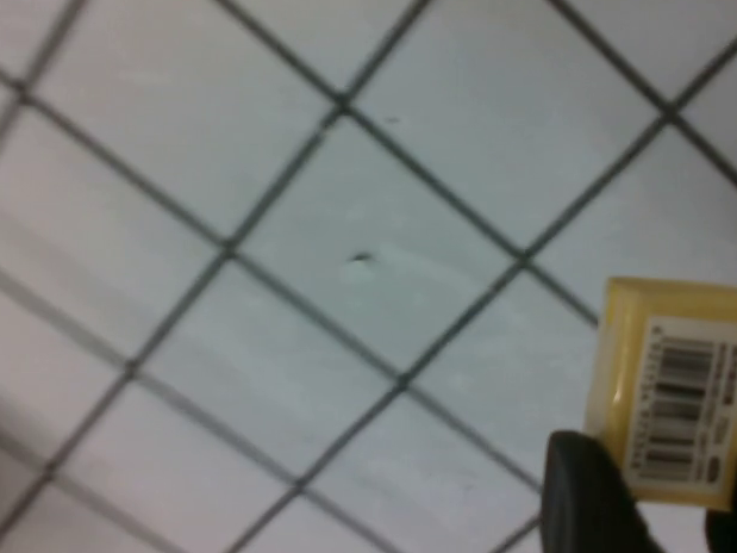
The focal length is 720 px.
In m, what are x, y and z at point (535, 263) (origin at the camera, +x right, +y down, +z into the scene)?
(0.040, -0.003, 0.172)

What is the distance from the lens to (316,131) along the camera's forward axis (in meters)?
0.163

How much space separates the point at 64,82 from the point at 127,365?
0.071 metres

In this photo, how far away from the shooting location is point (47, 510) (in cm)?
20.7

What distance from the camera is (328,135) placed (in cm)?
16.3

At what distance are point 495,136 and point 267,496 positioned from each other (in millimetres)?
115

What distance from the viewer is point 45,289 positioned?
0.181 metres

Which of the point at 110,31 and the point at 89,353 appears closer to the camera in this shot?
the point at 110,31

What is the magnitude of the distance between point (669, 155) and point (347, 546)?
0.440 ft

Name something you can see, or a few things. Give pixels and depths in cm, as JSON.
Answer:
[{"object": "pale-yellow eraser", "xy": [675, 384], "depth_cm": 10.9}]

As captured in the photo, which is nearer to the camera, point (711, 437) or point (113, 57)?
point (711, 437)

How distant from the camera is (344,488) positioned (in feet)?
0.650

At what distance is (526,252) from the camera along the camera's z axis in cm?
17.1

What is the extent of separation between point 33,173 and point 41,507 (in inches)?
3.84

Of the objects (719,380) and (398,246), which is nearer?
(719,380)

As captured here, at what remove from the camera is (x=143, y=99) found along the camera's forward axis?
16.2 cm

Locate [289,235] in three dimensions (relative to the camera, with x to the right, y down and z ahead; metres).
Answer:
(-0.019, -0.010, 0.173)

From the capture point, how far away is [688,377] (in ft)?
0.356
